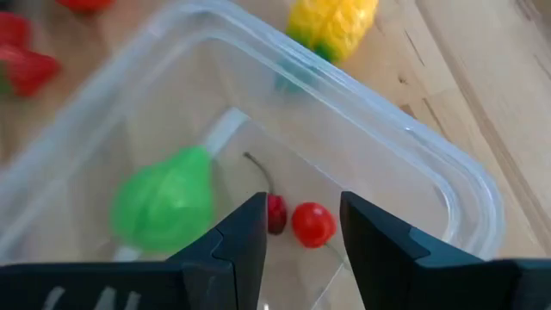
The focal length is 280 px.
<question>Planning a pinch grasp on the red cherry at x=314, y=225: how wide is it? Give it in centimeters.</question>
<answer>2.5 centimetres</answer>
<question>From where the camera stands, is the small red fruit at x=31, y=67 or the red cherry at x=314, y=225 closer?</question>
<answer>The red cherry</answer>
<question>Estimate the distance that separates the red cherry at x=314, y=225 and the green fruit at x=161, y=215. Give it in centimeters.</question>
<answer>8.2 centimetres</answer>
